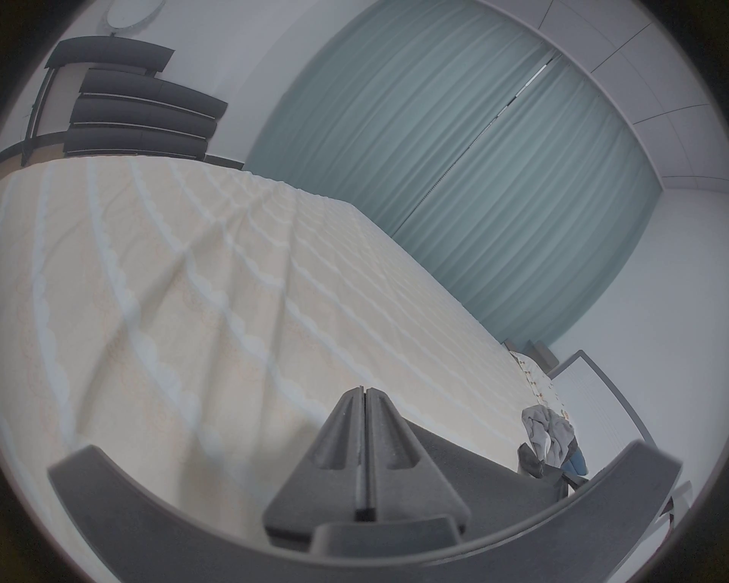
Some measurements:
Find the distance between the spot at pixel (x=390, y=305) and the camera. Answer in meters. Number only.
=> 0.41
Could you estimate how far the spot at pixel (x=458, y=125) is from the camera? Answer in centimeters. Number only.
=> 106
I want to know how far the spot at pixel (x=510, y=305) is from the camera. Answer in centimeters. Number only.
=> 133
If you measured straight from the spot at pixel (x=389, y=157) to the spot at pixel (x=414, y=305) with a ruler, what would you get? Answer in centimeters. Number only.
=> 128
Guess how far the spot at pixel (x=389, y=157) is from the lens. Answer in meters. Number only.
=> 1.27
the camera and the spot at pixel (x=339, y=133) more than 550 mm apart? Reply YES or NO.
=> YES
